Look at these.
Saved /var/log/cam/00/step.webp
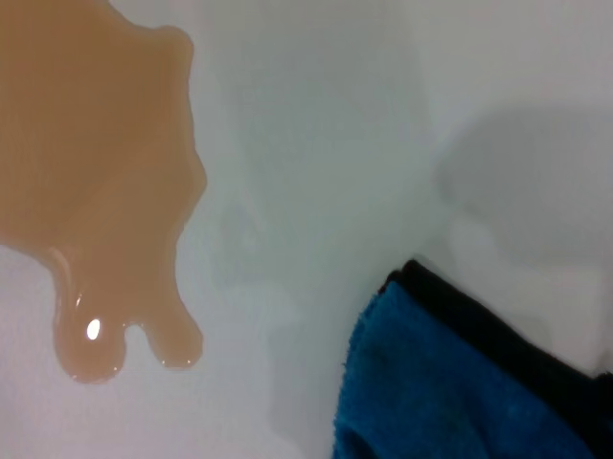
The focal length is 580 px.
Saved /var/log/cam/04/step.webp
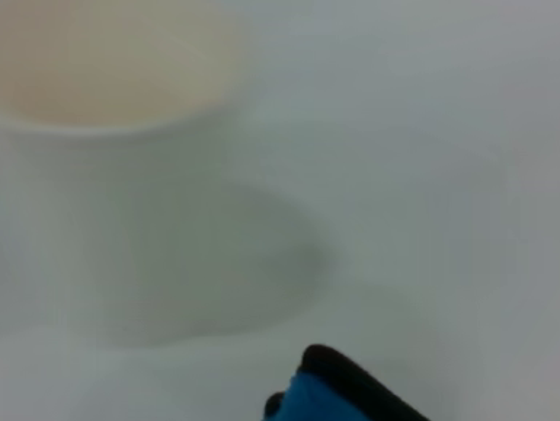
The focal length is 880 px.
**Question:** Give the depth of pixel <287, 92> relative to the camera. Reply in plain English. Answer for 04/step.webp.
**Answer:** Approximately 348mm.

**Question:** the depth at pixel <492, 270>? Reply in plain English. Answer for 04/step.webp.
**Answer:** That's 280mm.

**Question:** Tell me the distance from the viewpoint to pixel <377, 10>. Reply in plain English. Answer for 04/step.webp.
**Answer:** 399mm or so.

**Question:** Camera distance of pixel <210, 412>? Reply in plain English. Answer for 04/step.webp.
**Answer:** Roughly 234mm.

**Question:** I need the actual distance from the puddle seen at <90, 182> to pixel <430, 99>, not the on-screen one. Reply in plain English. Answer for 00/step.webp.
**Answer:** They're about 112mm apart.

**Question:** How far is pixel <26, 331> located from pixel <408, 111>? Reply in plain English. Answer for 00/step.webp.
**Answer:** Close to 139mm.

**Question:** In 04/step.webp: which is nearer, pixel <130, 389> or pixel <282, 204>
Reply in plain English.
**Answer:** Pixel <130, 389>, it seems.

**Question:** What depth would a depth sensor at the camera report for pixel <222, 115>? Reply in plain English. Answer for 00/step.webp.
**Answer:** 187mm, roughly.

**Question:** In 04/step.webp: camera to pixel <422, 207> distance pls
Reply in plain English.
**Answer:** Maybe 300mm.

